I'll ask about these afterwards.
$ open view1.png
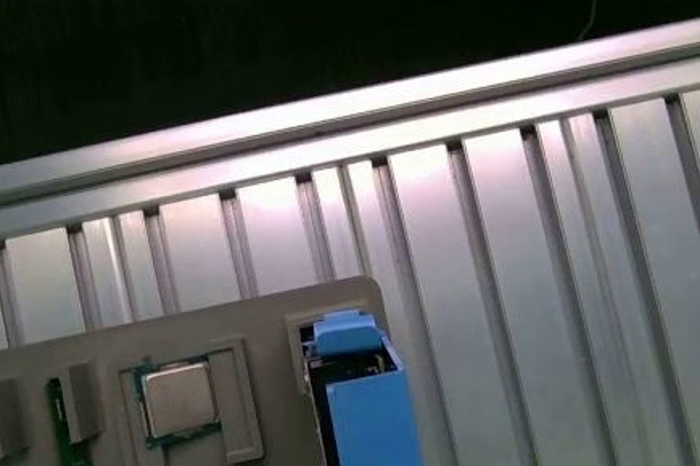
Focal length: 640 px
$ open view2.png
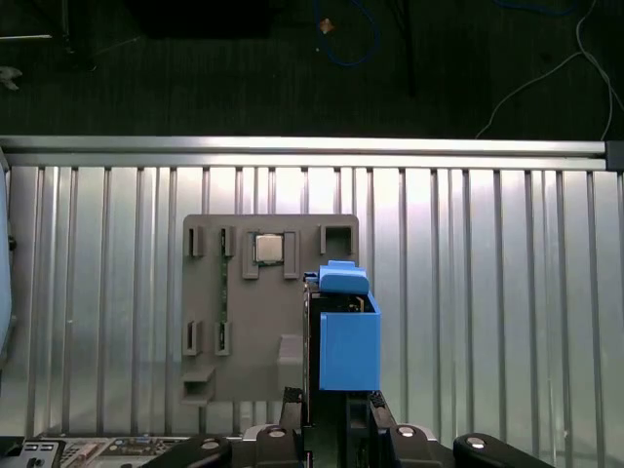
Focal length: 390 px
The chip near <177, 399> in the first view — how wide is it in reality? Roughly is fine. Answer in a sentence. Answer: The span of the chip near <177, 399> in the first view from edge to edge is 32mm.
